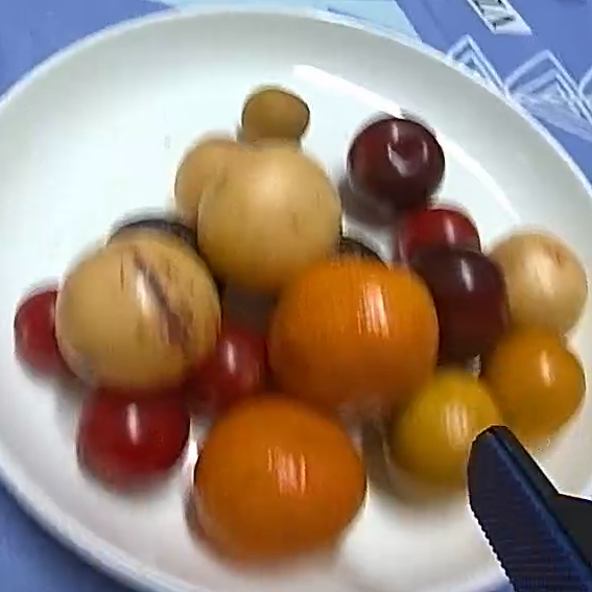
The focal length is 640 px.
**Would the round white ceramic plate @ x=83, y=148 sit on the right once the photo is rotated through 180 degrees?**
yes

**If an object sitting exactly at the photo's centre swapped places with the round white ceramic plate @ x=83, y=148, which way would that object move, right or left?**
left

